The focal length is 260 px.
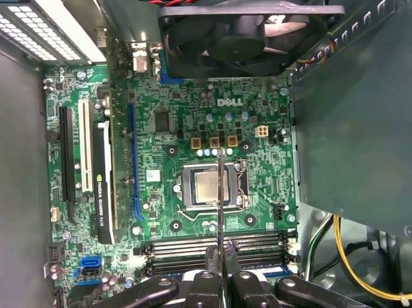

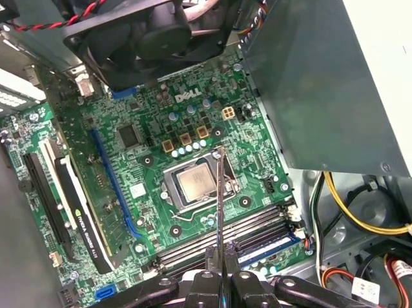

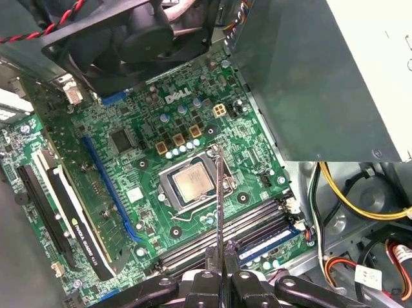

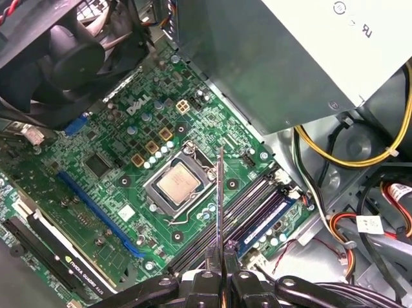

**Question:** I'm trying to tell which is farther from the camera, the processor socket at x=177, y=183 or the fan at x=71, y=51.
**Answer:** the processor socket

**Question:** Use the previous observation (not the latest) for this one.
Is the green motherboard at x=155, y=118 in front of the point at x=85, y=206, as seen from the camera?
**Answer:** no

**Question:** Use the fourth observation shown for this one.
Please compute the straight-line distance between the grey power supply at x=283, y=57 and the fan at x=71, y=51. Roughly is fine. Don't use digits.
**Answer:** twelve centimetres

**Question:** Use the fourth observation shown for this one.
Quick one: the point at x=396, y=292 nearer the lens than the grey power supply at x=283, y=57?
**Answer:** no

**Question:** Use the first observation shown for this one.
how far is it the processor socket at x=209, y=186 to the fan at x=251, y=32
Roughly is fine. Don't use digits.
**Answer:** fifteen centimetres

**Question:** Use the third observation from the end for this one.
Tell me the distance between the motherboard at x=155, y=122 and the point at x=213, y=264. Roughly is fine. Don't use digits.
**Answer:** sixteen centimetres

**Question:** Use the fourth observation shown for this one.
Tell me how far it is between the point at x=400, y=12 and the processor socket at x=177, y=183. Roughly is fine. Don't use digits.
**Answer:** twenty centimetres

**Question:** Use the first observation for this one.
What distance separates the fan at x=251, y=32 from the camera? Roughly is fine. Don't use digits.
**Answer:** fifteen centimetres

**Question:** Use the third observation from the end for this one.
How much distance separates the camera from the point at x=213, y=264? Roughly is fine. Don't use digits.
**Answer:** thirteen centimetres

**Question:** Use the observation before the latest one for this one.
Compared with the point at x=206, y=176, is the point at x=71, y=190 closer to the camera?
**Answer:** yes

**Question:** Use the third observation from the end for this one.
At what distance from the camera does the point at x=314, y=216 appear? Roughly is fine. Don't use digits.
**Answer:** twenty-six centimetres

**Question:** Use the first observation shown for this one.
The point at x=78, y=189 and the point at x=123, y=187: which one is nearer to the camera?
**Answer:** the point at x=123, y=187

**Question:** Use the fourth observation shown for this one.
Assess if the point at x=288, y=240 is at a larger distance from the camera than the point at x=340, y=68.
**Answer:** yes

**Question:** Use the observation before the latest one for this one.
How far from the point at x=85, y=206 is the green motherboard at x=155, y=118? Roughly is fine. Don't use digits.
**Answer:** eleven centimetres

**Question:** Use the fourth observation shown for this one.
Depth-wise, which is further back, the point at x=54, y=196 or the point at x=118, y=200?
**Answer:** the point at x=118, y=200

